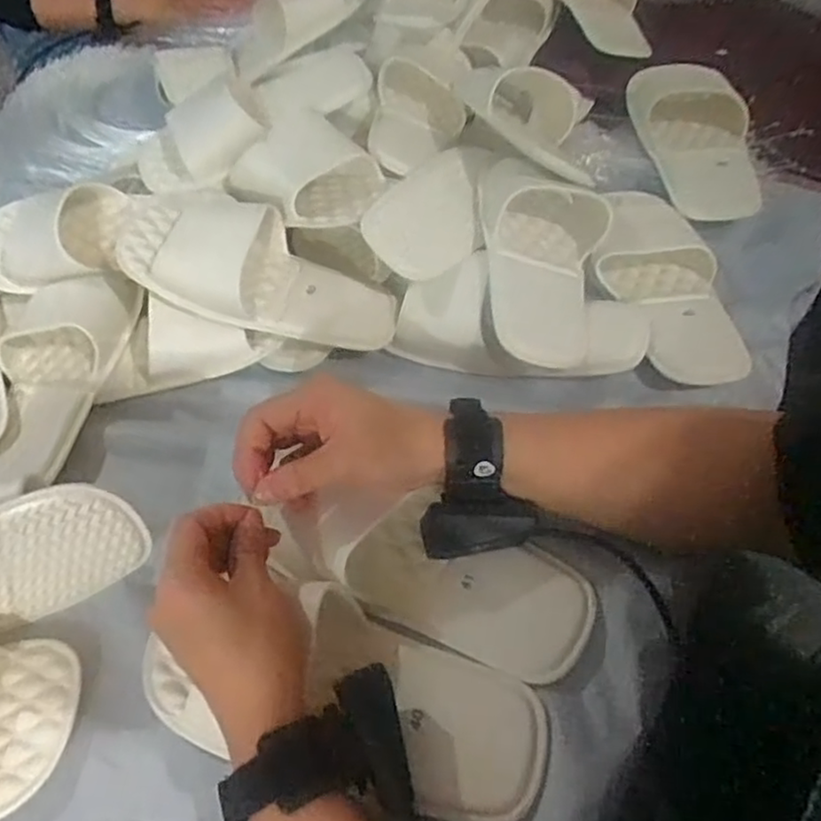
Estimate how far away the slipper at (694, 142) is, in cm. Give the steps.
Opposite edges: (694, 64), (694, 220)
Physical size across the view ~ 14.9 cm
Size in pixels = 220 - 64 = 156 px
Focal length ~ 690 px
Depth = focal length * physical size / size in pixels = 690 * 14.9 / 156 = 65.9 cm
